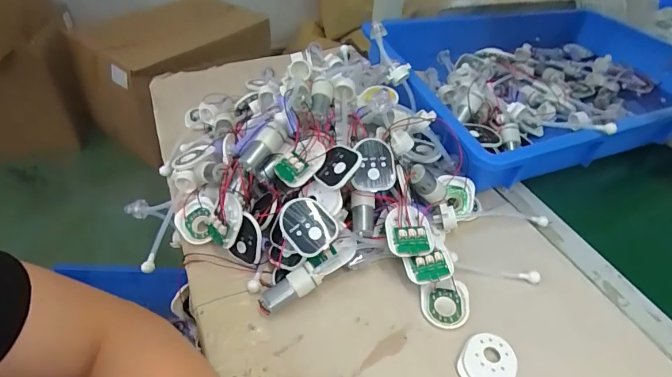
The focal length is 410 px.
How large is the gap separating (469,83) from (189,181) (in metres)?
0.428

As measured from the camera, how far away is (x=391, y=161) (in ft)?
1.497

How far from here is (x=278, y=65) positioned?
879 mm

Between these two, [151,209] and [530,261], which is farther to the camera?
[151,209]

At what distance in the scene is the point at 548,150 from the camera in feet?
1.670

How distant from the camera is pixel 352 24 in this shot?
8.297 ft

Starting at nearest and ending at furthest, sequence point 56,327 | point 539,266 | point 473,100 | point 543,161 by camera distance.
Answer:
point 56,327 < point 539,266 < point 543,161 < point 473,100

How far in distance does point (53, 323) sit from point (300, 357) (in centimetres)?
20.2

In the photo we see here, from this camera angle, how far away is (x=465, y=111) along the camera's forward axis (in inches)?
23.21

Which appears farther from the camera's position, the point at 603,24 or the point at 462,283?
the point at 603,24

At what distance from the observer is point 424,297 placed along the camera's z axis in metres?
0.430

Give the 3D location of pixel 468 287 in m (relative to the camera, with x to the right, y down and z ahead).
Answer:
(0.145, 0.108, 0.447)

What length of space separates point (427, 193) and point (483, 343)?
0.557ft

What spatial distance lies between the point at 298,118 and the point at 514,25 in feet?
1.933

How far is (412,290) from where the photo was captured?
43.4cm

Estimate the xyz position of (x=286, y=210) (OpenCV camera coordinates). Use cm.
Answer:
(-5.1, 2.3, 42.1)

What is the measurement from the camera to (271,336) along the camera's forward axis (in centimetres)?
39.8

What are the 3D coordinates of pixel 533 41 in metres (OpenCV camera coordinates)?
(0.412, -0.306, 0.849)

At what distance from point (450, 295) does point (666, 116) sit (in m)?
0.451

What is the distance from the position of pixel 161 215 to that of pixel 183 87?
13.80 inches

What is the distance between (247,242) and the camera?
45.0 cm

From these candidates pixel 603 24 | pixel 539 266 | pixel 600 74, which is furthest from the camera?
pixel 603 24
